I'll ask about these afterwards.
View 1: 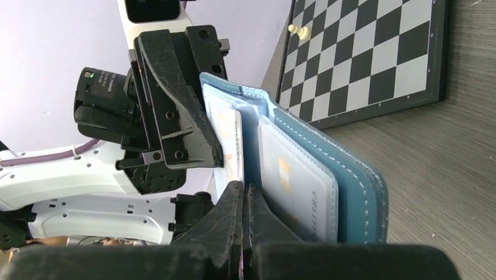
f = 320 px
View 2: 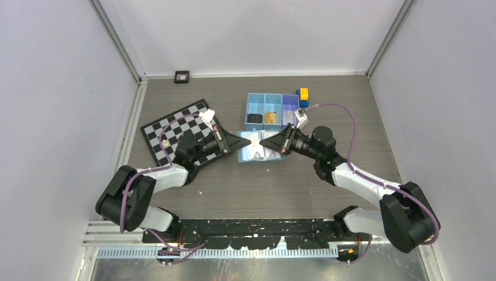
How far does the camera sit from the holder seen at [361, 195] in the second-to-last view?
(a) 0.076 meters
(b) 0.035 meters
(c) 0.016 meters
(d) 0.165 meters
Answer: (a)
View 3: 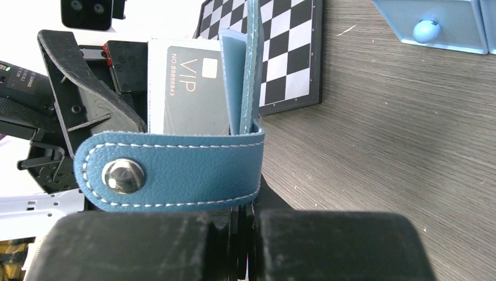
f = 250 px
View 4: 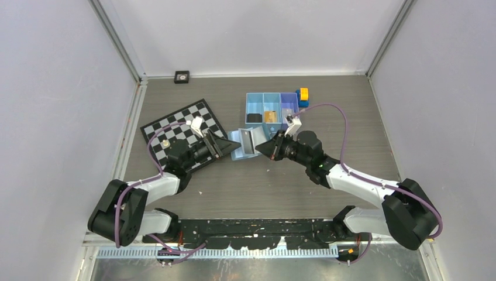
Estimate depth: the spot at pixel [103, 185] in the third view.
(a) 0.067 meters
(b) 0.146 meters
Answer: (a)
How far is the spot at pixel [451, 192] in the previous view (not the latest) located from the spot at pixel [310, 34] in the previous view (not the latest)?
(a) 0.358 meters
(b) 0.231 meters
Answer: (b)
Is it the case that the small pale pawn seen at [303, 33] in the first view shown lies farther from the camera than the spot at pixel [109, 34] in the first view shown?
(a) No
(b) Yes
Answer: (a)
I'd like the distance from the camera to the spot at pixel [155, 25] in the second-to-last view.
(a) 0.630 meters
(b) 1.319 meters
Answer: (a)
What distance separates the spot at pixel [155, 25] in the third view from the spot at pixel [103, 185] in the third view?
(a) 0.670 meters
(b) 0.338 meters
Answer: (a)
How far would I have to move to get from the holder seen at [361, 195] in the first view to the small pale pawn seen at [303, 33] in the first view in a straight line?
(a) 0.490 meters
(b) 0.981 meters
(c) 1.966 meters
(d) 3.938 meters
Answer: (a)
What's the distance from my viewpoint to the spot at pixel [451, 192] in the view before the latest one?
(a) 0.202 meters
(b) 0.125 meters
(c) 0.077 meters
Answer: (a)
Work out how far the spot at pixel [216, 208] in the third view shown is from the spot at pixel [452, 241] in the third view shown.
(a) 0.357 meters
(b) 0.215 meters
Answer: (b)
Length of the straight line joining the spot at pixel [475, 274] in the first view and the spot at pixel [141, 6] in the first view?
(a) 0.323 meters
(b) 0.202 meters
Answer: (a)
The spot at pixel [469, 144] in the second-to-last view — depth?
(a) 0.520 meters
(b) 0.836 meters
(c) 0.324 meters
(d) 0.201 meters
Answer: (d)
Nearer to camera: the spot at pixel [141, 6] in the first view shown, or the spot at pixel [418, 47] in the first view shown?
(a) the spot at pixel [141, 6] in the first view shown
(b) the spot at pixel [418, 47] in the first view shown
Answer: (a)
